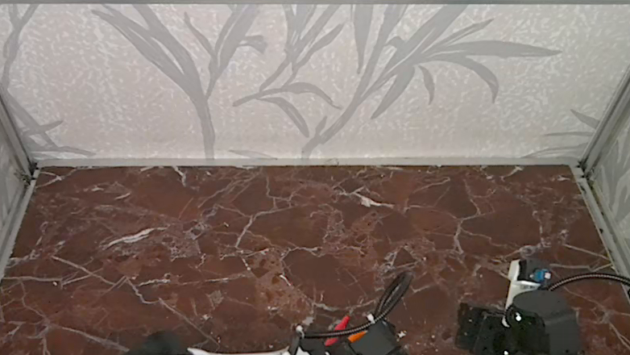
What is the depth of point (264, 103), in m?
1.17
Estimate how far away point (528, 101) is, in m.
1.17
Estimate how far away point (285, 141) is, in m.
1.24
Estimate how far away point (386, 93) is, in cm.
116.3
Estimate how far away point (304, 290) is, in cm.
104.4
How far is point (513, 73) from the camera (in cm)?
112.6
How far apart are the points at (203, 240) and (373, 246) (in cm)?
32.0
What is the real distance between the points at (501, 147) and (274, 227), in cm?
53.0
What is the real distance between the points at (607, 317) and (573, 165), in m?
0.38
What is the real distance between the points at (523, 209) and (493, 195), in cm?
6.2
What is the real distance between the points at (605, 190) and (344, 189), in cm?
55.8
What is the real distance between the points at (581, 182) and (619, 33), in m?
0.32
